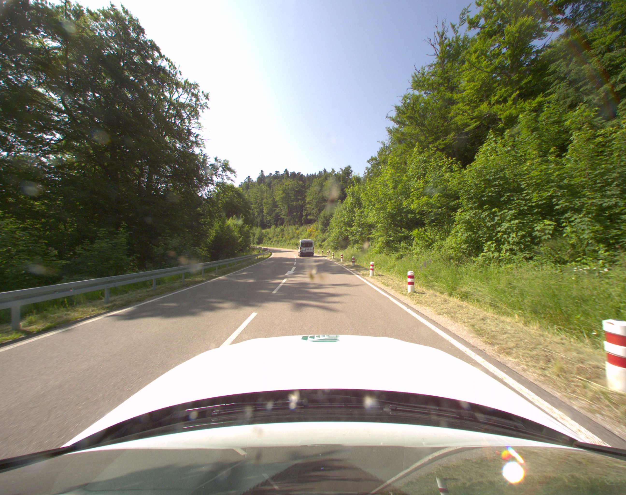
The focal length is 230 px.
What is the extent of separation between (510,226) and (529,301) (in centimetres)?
397

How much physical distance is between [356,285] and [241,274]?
292 inches

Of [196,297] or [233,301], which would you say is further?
[196,297]

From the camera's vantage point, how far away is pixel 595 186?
25.1 ft

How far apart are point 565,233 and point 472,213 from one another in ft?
8.62

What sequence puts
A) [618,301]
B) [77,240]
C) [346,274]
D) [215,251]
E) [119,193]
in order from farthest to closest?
[215,251]
[119,193]
[77,240]
[346,274]
[618,301]

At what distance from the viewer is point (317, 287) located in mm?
9047

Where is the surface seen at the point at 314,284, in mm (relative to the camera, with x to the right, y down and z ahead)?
(-137, 1550, 9688)

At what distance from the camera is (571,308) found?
4.53 m

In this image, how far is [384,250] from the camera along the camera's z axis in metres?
19.0

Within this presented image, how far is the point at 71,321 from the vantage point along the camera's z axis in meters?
5.17

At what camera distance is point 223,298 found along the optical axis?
7169 millimetres

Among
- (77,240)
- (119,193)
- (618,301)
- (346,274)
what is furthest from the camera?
(119,193)

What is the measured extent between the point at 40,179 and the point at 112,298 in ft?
47.1

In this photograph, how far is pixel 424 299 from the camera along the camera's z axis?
6677 mm

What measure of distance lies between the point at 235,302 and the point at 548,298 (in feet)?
23.7

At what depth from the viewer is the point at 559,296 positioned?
4.52 m

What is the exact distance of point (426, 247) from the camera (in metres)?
13.9

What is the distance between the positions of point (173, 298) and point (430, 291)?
826cm

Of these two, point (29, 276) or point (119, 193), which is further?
point (119, 193)

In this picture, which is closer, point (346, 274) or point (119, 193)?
point (346, 274)

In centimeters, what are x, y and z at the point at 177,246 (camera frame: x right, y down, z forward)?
(-948, 1, 1588)

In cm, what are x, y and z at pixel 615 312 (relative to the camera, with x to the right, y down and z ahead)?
(502, 110, 395)
